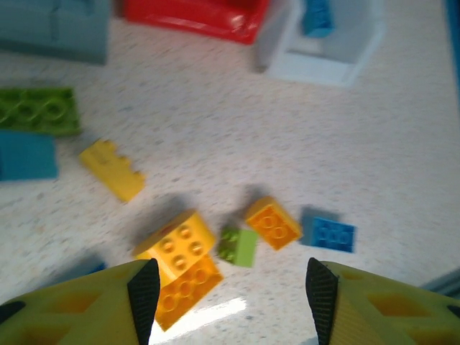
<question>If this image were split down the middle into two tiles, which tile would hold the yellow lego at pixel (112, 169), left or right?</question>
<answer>left</answer>
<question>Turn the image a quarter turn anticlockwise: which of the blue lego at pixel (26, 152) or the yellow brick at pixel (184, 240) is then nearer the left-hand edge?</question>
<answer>the blue lego</answer>
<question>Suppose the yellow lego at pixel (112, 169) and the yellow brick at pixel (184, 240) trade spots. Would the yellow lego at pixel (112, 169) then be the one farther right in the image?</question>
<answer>yes</answer>
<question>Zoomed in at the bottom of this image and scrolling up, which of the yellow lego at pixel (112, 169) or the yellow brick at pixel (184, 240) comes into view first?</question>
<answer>the yellow brick</answer>
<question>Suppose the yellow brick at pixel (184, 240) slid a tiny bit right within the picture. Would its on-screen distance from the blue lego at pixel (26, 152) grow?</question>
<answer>yes</answer>
